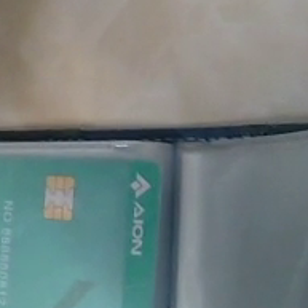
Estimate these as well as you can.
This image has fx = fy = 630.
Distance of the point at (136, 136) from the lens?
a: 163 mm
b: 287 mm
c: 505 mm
a
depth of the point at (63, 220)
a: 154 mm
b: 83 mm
a
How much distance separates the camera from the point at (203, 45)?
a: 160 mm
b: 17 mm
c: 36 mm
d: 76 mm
a
